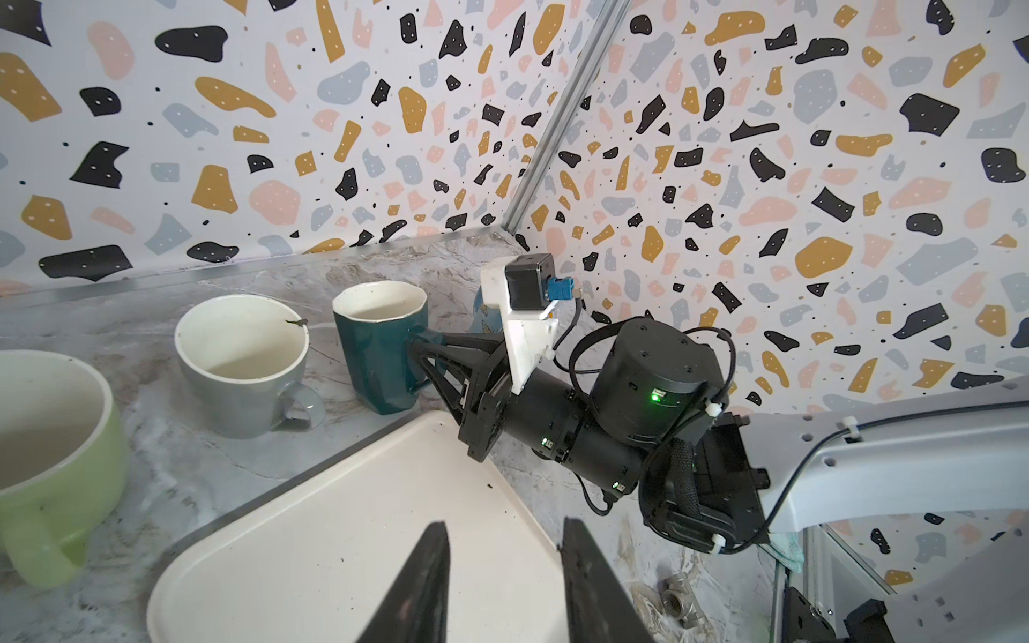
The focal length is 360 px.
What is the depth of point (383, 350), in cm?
32.8
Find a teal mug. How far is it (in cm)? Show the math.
Pixel: (380, 358)
Opposite edges: (376, 281), (398, 411)
Span in the image = sqrt((398 - 376)^2 + (411 - 281)^2) = 132 px
True span ≈ 12.5 cm
Depth = focal length * true span / span in the image = 360 * 12.5 / 132 = 34.1 cm
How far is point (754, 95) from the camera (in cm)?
56.4
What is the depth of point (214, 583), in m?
0.249
